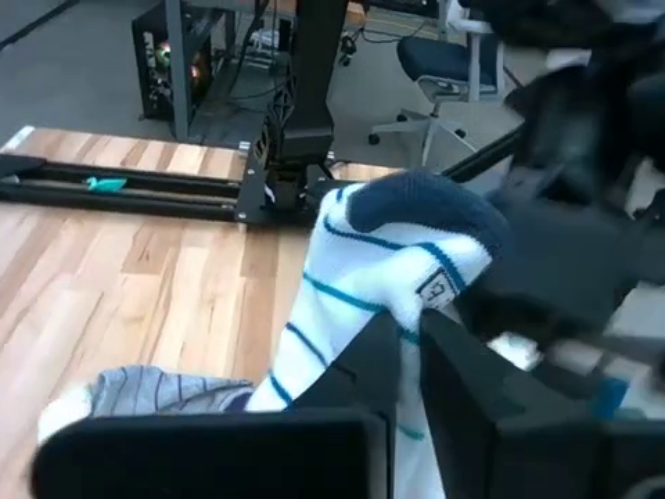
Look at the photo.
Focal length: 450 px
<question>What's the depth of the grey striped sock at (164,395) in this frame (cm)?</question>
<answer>The depth is 40.6 centimetres.</answer>
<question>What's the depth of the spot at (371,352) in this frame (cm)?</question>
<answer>The depth is 7.9 centimetres.</answer>
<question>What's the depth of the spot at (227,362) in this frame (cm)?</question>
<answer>The depth is 46.0 centimetres.</answer>
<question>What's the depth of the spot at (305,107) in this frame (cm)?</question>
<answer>The depth is 52.2 centimetres.</answer>
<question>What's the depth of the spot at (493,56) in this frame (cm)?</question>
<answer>The depth is 210.4 centimetres.</answer>
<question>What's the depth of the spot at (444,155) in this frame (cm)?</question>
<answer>The depth is 247.3 centimetres.</answer>
